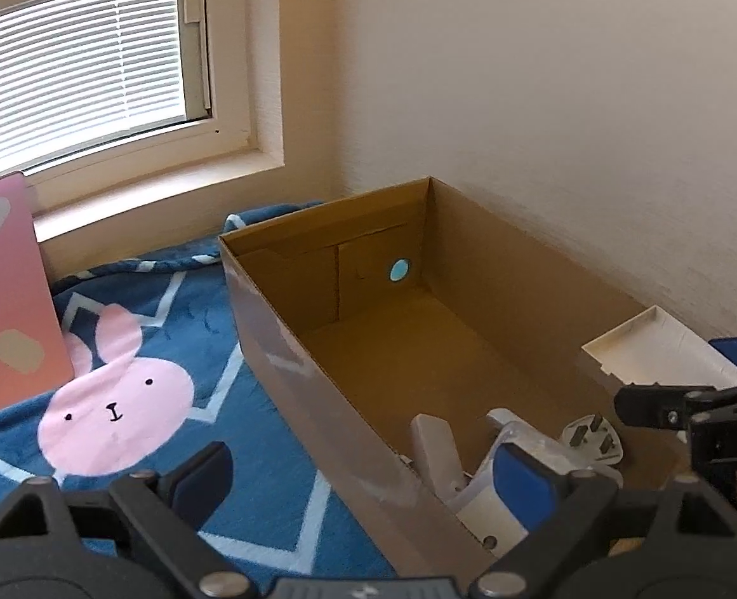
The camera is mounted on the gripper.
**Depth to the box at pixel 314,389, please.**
About 25.5 cm.

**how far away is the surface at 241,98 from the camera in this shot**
About 59.2 cm.

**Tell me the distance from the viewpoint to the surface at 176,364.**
About 41.9 cm.

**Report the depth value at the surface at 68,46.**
About 43.0 cm.

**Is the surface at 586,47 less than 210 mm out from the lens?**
No.

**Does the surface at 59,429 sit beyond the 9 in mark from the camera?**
Yes.

